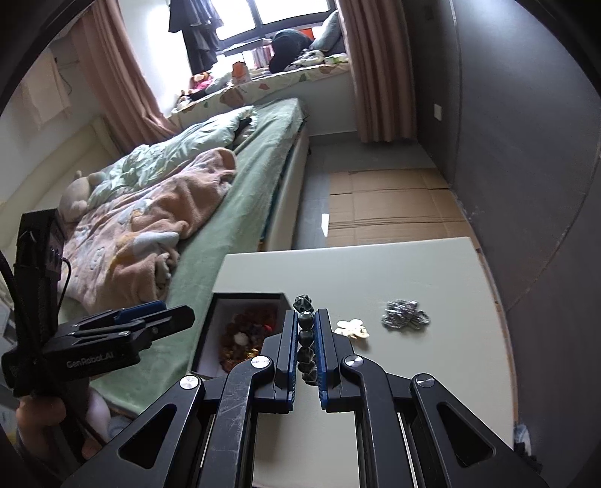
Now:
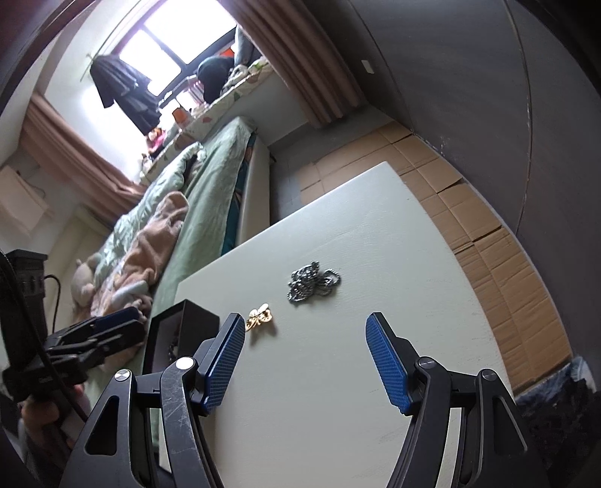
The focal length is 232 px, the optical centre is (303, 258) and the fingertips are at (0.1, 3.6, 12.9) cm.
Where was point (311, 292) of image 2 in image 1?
[406, 324]
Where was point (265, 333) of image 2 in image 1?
[355, 346]
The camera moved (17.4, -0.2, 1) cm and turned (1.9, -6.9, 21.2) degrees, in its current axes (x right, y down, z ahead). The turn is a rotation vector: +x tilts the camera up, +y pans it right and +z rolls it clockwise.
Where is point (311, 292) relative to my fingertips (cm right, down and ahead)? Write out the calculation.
In image 1: (406, 324)
Lens distortion: too large to triangulate
Depth by eye ~ 23.4 cm
Right of the camera = (x - centre x) * depth / focal length = (311 - 303) * 23.4 / 232 = 0.8 cm
Down from the camera = (y - centre y) * depth / focal length = (292 - 258) * 23.4 / 232 = 3.4 cm
From the fingertips = (right, down, depth) - fingertips = (0.8, 3.4, 23.4) - (0.1, 3.6, 12.9) = (0.7, -0.2, 10.5) cm
If I closed now, would that point be between the fingertips? no
